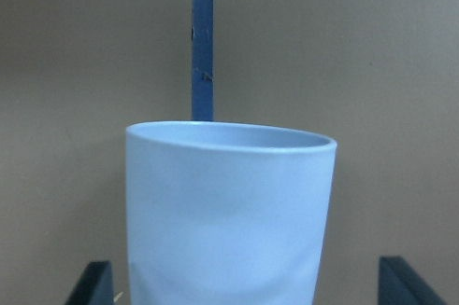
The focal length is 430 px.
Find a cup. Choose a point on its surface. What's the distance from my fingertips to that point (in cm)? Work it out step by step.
Where the fingertips would meet: at (242, 269), depth: about 16.0 cm
Cup: at (228, 198), depth: about 15.1 cm
Forward = object depth - fingertip depth = 15.1 - 16.0 = -0.9 cm
Right of the fingertips: about -0.6 cm
Down from the fingertips: about -2.8 cm
Distance = sqrt(forward^2 + right^2 + down^2) = sqrt((-0.9)^2 + (-0.6)^2 + (-2.8)^2) = 3.0 cm
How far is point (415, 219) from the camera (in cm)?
21.0
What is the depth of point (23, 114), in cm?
20.1
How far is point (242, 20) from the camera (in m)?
0.207
